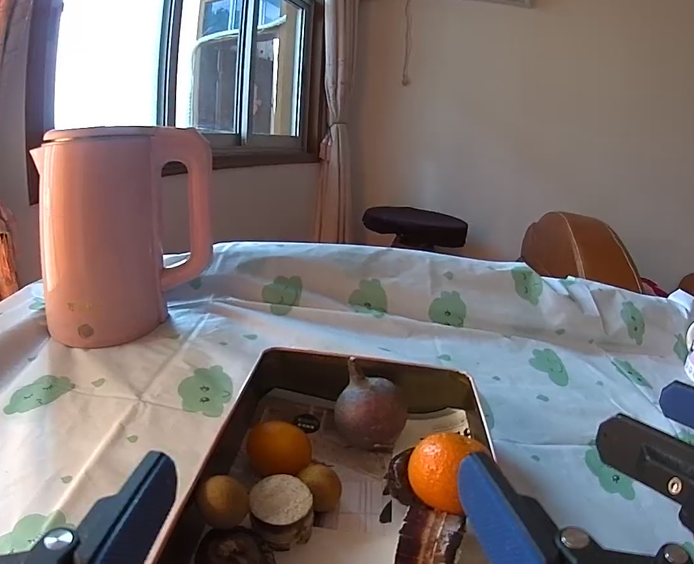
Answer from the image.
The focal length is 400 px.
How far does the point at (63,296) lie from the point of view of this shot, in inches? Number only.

12

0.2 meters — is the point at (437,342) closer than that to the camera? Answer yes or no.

no

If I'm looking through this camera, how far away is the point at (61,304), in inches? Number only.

12

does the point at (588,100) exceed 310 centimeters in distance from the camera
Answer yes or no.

no

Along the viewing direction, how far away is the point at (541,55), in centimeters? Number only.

204

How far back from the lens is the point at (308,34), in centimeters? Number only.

208

